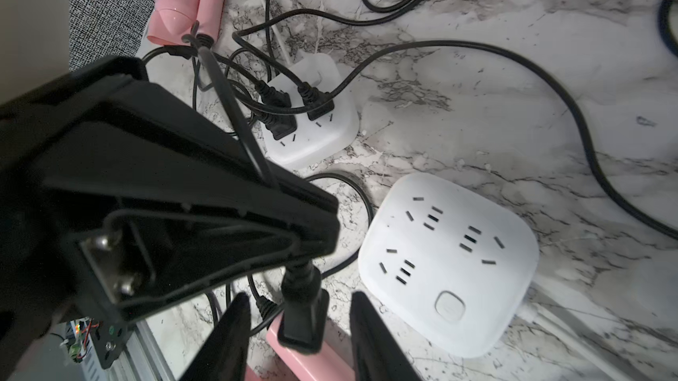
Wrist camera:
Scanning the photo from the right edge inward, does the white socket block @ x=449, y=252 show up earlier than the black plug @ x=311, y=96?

yes

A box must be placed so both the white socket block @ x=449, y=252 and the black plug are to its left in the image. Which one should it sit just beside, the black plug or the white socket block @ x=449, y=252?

the white socket block

